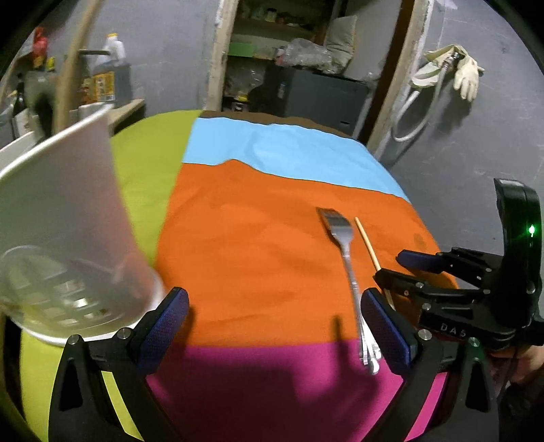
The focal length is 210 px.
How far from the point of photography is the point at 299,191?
0.238 meters

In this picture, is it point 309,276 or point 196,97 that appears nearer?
point 309,276

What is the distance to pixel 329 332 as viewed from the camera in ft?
0.444

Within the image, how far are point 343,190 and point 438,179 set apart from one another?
0.677m

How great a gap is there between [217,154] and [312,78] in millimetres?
939

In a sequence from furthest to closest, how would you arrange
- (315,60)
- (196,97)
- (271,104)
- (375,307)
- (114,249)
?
(271,104) > (315,60) > (196,97) > (375,307) > (114,249)

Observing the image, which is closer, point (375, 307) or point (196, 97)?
point (375, 307)

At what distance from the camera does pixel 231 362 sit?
0.354ft

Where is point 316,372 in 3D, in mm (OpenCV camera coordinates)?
(28, 94, 112)

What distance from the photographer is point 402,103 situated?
61.4cm

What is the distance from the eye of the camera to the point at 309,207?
0.224m

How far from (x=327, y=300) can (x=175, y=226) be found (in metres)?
0.141

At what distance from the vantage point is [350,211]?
0.236 m

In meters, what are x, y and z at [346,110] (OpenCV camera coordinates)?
(0.428, -0.695, 1.025)

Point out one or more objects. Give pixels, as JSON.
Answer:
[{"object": "cup", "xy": [64, 217]}]

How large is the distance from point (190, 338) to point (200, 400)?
0.042 meters

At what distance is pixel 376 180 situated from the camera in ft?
0.982

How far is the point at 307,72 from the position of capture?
0.810 m
